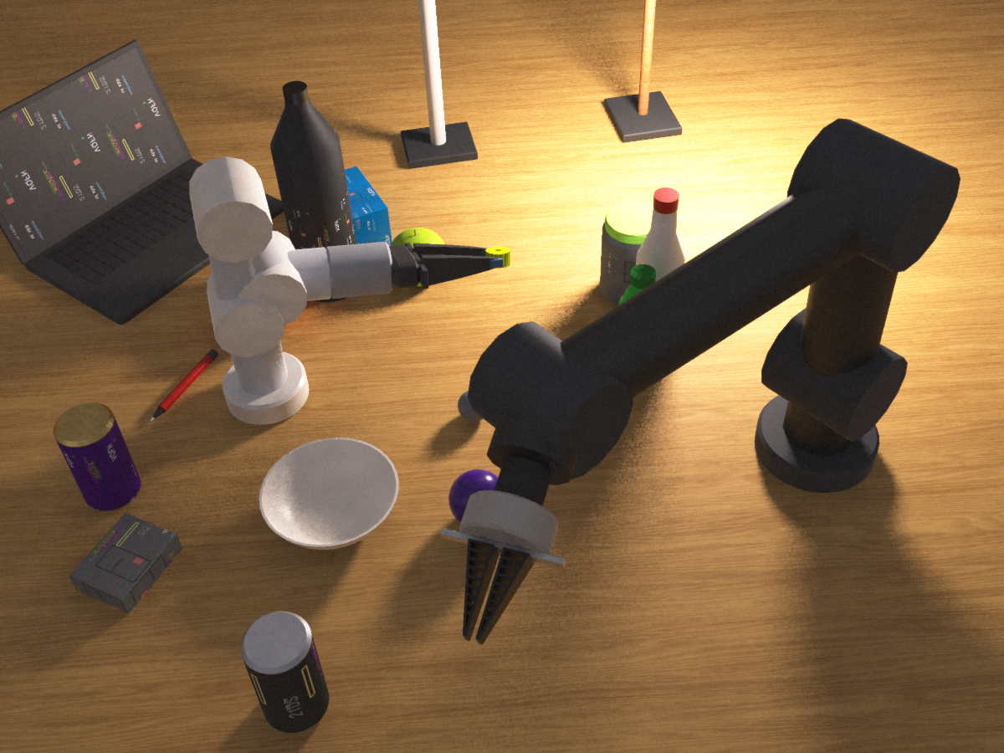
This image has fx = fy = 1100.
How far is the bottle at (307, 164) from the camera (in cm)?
137.5
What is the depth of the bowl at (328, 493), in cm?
124.5
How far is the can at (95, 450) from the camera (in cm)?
129.8
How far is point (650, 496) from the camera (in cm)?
127.5
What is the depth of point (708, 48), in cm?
198.8
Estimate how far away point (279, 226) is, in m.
1.659
